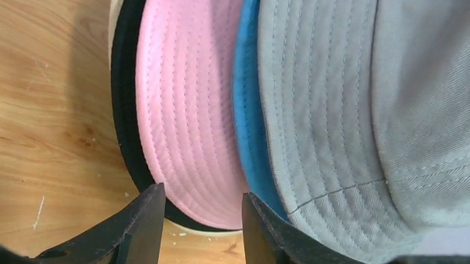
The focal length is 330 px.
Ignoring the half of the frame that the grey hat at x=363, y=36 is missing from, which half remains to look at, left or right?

right

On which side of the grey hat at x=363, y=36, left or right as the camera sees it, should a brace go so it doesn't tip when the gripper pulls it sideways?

left

